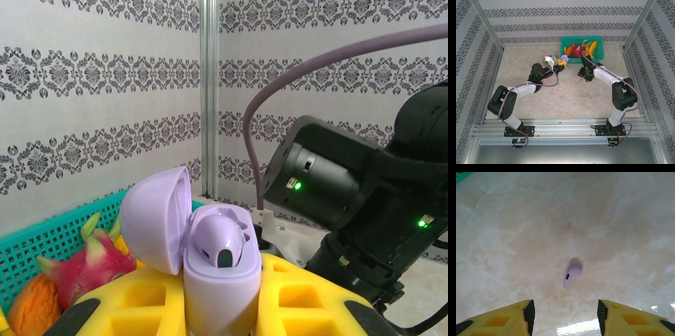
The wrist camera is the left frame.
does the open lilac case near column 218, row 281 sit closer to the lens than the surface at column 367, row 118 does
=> yes
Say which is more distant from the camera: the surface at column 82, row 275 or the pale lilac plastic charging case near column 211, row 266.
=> the surface at column 82, row 275
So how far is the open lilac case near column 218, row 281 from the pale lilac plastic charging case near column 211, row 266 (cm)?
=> 0.4 centimetres
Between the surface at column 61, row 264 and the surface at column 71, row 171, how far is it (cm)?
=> 18.0 centimetres
